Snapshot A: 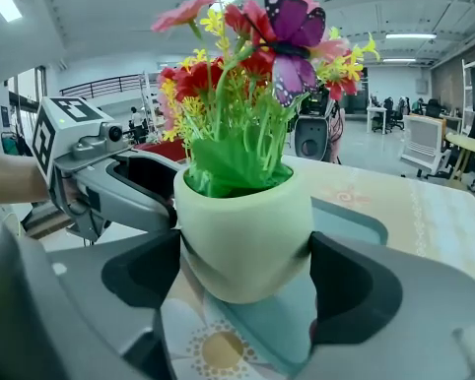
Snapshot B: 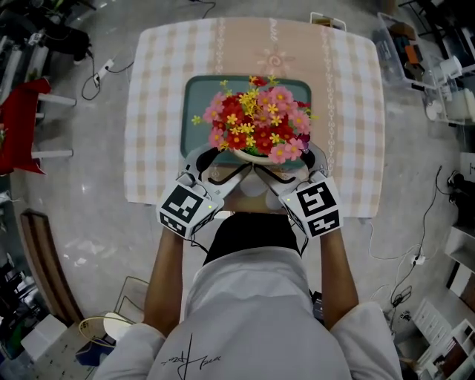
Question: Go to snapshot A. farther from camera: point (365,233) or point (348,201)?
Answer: Point (348,201).

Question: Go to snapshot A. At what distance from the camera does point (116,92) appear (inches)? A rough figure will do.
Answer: About 196in.

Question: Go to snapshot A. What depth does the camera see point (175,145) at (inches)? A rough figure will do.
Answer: About 67in.

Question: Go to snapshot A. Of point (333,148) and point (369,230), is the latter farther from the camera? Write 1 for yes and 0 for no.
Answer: 0

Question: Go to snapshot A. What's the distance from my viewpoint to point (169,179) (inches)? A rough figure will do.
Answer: About 7in.

